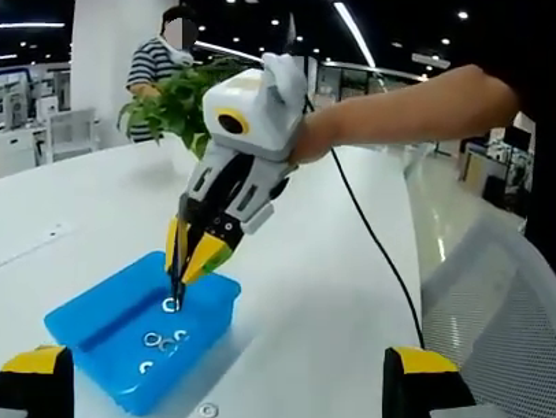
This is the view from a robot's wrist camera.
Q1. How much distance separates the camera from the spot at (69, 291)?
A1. 28.8 cm

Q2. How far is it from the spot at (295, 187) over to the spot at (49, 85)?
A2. 546.6 cm

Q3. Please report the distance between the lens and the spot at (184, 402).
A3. 19.7 cm

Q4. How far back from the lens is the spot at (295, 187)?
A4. 80.8 cm

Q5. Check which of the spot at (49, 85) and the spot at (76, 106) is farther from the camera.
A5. The spot at (49, 85)

